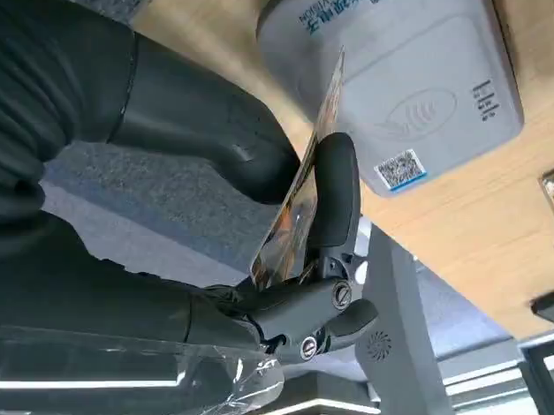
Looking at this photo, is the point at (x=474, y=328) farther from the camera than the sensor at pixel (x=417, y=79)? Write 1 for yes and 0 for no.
1
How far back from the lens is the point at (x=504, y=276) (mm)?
364 millimetres
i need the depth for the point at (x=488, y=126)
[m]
0.171 metres
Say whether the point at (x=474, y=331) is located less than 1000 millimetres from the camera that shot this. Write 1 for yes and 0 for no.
0
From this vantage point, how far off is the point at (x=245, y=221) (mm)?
1446 millimetres
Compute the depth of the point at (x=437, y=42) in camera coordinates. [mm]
142 millimetres
